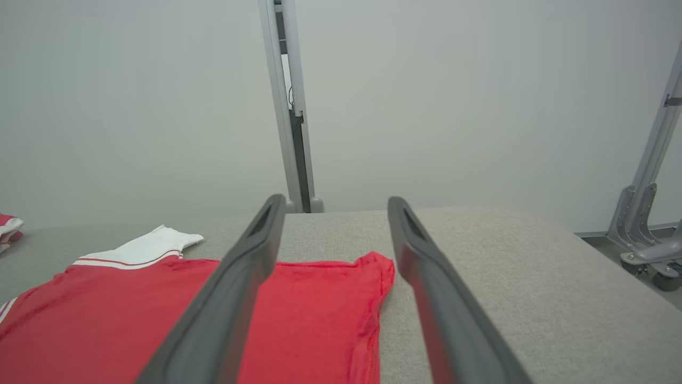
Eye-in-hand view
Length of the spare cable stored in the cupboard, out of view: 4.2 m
Query: how much farther is the garment at column 134, row 314 compared to the surface at column 258, row 240
Report lengths in centimeters. A rough figure will do. Leave out the unit.
Result: 18
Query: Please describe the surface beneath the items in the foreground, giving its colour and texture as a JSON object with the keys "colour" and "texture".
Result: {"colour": "grey", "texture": "finely speckled"}
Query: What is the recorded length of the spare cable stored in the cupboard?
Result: The recorded length of the spare cable is 4.2 m.
Query: Are the camera and the surface at column 98, row 44 less than 100 centimetres apart?
Result: yes
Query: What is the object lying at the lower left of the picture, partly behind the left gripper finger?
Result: It is a red garment with white sections and striped trim.
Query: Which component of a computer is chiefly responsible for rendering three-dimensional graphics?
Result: The graphics processing unit (GPU)
Query: Tell me how far into the scene the surface at column 161, row 150 sits, measured from the camera. Report lengths in centimeters. A rough figure will do. Leave out the unit.
Result: 74
Query: With the surface at column 75, row 347 as zero, what's the depth of the surface at column 56, row 158? Report lengths in centimeters. A rough figure will do. Leave out the unit.
Result: 52
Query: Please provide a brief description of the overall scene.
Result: Two dark grey gripper fingers extend over a table on which a red and white garment is spread. Behind the table stand pale panels with metal uprights, and part of a wheeled frame is visible on the right. Another red and white item appears at the far left edge.
